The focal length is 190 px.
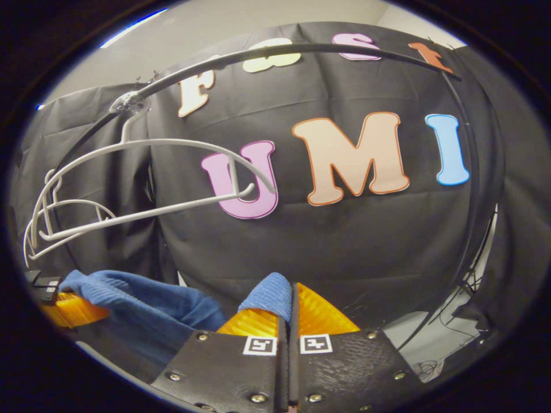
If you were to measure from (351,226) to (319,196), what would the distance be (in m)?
0.156

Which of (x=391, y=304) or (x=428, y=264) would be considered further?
(x=391, y=304)

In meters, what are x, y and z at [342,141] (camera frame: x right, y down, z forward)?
(0.200, -0.227, 0.496)

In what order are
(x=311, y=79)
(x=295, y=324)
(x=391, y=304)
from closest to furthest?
(x=295, y=324) < (x=311, y=79) < (x=391, y=304)

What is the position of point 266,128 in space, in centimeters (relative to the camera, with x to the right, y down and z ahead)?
(-3.3, -29.5, 56.0)

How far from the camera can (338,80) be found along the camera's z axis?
17.74 inches

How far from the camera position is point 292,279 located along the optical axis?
668mm

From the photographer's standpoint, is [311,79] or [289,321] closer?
[289,321]

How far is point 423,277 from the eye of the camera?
20.47 inches

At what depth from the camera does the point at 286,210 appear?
61.3cm

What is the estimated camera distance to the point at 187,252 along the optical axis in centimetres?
76.3

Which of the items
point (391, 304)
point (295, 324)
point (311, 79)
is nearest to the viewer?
point (295, 324)

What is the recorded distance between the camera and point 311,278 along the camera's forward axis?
2.123ft

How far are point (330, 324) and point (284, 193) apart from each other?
536 millimetres

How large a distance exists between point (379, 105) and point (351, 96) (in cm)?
9.8

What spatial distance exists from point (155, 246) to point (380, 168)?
3.252ft

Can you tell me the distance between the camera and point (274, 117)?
0.543 meters

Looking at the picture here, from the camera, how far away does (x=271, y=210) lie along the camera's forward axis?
0.629 metres

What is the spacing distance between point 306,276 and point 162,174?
2.684 feet

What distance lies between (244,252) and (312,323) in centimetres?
64.0

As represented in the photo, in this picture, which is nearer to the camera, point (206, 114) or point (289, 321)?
point (289, 321)

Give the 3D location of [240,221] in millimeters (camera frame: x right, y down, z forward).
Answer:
(-129, 61, 664)

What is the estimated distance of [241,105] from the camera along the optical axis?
1.849 ft
